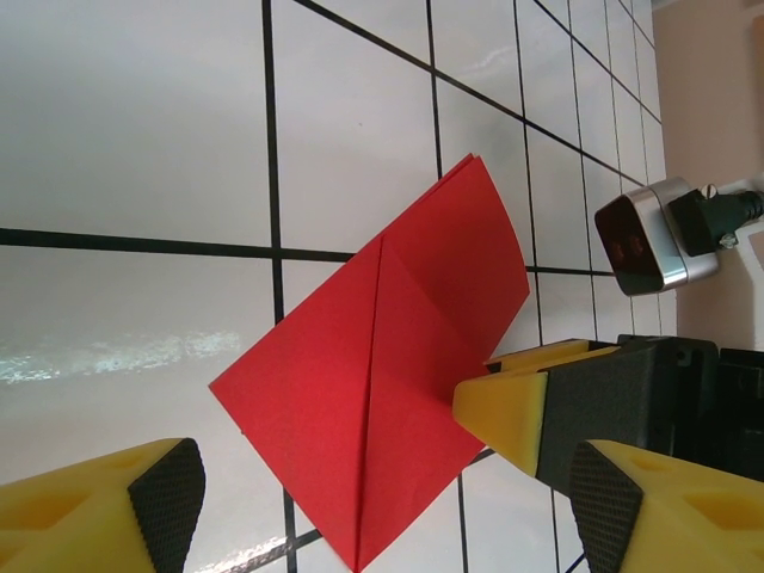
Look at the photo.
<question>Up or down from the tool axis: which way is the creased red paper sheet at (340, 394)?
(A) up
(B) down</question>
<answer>(B)</answer>
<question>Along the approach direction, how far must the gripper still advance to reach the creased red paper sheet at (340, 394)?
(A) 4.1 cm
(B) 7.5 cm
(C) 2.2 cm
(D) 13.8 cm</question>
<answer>(B)</answer>
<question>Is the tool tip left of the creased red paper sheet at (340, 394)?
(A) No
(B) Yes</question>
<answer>(A)</answer>
